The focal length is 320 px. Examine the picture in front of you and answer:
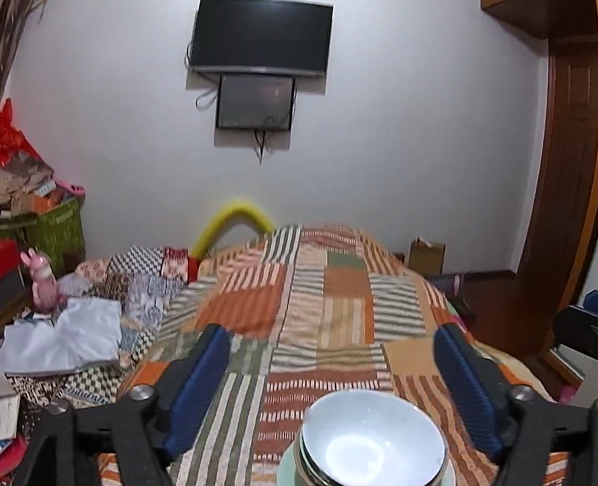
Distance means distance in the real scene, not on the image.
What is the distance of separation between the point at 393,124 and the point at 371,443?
1772mm

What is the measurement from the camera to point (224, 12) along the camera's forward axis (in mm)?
1339

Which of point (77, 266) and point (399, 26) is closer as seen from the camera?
point (77, 266)

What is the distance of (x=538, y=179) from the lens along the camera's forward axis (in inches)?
75.19

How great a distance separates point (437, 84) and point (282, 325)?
70.48 inches

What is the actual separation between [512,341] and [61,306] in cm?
214.1

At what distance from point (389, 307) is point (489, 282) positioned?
200.7cm

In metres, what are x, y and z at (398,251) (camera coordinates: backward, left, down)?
(-2.028, -0.652, 0.055)

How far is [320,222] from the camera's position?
1.883m

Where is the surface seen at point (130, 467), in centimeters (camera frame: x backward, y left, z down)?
(-4.9, 3.8, 4.8)

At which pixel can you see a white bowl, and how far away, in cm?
[374, 451], 29.0 cm

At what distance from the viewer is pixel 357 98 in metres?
1.660

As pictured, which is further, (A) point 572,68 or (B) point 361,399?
(A) point 572,68

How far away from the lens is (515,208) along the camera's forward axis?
2.072 meters

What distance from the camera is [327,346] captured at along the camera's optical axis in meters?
0.607

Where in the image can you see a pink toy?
(43, 279)

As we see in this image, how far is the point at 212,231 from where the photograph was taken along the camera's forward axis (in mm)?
1759

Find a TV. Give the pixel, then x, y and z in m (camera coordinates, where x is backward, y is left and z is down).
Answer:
[262, 35], at (-1.414, 0.219, -1.080)

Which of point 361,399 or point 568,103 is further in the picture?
point 568,103

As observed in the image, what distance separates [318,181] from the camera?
179.8cm
